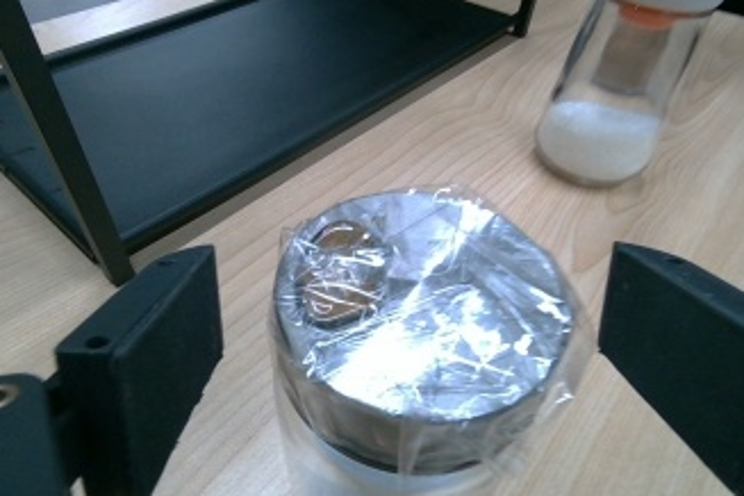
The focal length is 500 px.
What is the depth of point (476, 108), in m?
0.460
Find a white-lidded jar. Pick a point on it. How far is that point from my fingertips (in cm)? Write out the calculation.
Where the fingertips would meet: at (399, 274), depth ≈ 11.4 cm
White-lidded jar: at (599, 126), depth ≈ 32.7 cm
Forward = object depth - fingertip depth = 32.7 - 11.4 = 21.3 cm
Right of the fingertips ≈ 15.1 cm
Down from the fingertips ≈ -8.4 cm
Total distance = √(forward² + right² + down²) = √(21.3² + 15.1² + (-8.4)²) = 27.4 cm
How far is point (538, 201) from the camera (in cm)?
36.5
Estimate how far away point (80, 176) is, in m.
0.217
